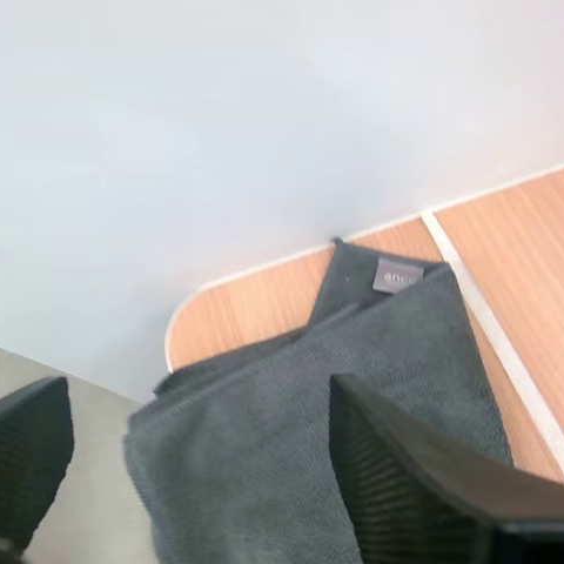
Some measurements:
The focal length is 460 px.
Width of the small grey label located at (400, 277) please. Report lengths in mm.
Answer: 32 mm
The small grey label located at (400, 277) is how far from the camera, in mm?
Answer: 356 mm
